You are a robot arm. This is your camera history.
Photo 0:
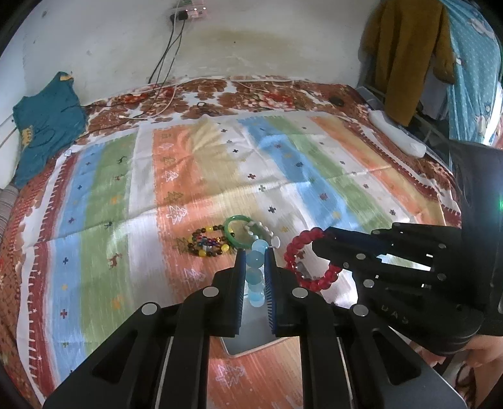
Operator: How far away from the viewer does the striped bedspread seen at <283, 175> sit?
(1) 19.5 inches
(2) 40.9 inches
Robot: (1)
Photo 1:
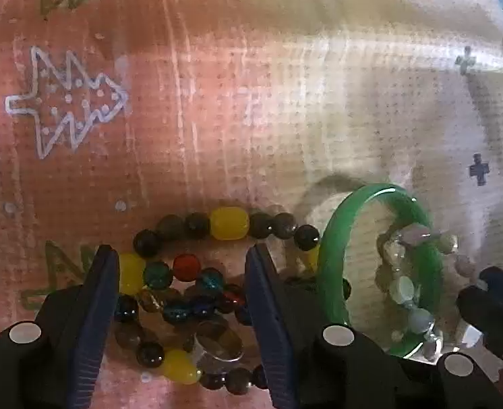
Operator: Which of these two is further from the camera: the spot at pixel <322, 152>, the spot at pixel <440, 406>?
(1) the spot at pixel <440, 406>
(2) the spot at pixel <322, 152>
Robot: (2)
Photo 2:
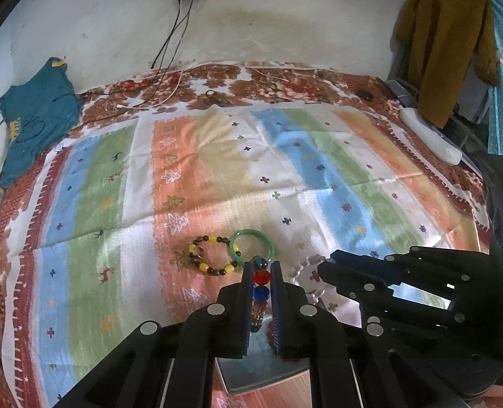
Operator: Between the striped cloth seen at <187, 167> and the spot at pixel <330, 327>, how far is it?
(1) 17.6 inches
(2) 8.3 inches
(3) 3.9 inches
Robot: (1)
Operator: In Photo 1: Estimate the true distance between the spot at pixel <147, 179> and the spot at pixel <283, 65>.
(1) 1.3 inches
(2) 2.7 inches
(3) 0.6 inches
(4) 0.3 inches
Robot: (2)
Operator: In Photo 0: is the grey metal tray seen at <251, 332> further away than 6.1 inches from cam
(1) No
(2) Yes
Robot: (2)
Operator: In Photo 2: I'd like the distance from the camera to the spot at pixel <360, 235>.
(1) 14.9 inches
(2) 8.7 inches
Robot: (1)
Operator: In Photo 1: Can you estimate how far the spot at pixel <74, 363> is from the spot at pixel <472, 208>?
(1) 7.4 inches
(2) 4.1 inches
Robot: (1)
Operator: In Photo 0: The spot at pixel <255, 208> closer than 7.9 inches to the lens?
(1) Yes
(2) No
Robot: (2)
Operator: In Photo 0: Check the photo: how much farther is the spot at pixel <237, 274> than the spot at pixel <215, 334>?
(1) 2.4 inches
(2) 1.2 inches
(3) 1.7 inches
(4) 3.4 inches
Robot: (2)
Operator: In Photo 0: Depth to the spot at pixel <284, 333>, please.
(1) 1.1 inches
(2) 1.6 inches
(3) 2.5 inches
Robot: (3)
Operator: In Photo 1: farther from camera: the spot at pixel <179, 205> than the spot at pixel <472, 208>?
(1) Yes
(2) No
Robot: (2)
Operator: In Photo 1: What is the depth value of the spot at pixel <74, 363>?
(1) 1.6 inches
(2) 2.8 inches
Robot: (2)
